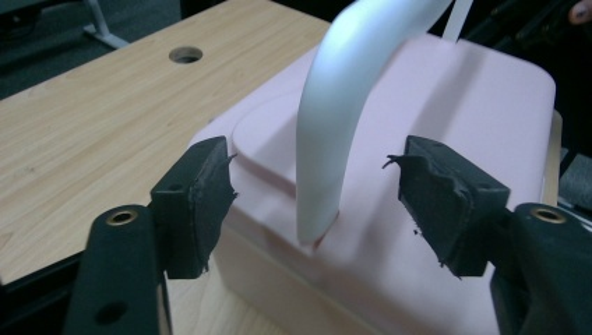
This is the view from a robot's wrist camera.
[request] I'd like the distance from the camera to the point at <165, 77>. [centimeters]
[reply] ~41.8 centimeters
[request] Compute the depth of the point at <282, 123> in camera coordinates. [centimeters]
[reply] ~18.5 centimeters
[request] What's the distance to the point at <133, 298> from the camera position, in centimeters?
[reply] ~5.1 centimeters
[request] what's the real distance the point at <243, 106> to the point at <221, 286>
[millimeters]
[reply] ~147 millimeters
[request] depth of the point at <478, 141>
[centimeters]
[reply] ~18.7 centimeters
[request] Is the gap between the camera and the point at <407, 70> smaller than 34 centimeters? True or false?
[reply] True
